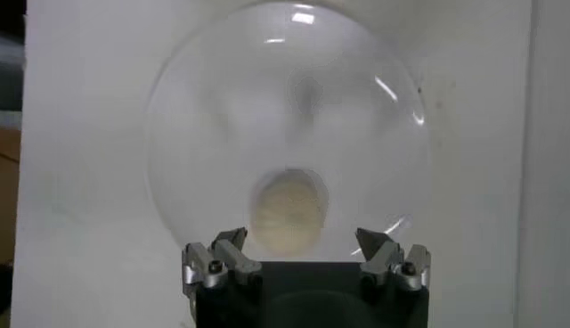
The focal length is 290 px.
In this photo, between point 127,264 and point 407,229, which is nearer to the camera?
point 127,264

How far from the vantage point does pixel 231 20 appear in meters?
0.305

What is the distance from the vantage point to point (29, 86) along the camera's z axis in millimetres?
306

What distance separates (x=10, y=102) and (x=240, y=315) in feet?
3.091

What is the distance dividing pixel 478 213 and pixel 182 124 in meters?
0.374

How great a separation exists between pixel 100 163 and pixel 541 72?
539 mm

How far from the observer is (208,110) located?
31.8 cm

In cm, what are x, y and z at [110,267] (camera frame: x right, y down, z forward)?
(-19.4, 11.2, 31.6)

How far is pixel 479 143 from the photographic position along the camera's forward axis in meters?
0.364

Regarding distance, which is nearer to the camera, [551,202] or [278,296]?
[278,296]

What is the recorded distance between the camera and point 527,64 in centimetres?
36.9

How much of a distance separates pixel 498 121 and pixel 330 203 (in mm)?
241

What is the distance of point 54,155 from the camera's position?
12.18 inches

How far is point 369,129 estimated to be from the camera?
34.1cm

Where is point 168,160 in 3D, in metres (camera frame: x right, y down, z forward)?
(-0.130, -0.005, 0.315)

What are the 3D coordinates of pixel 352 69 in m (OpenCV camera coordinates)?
(0.073, -0.109, 0.333)

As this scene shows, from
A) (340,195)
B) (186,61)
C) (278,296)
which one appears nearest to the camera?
(278,296)

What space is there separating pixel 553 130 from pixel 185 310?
487 millimetres

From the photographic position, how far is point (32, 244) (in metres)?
0.308

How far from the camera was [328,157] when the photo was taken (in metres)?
0.338

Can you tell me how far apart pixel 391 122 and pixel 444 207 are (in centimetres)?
12.7

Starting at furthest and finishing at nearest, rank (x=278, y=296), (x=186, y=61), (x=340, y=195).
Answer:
(x=340, y=195)
(x=186, y=61)
(x=278, y=296)

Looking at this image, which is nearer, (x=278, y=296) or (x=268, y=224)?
(x=278, y=296)
